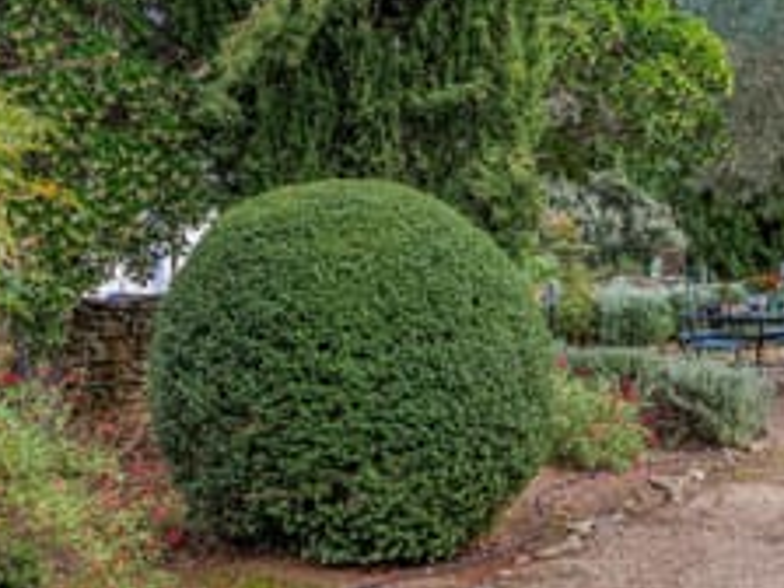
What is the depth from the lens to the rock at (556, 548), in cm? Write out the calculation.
Edges: (537, 559), (583, 537)
Actual size parallel to the image plane ≈ 22.6 cm
Size in the image = √((583 - 537)² + (559 - 537)²) = 51 px
Focal length ≈ 1260 px
Distance from the camera = focal length × actual size / size in the image = 1260 × 22.6 / 51 = 558.4 cm
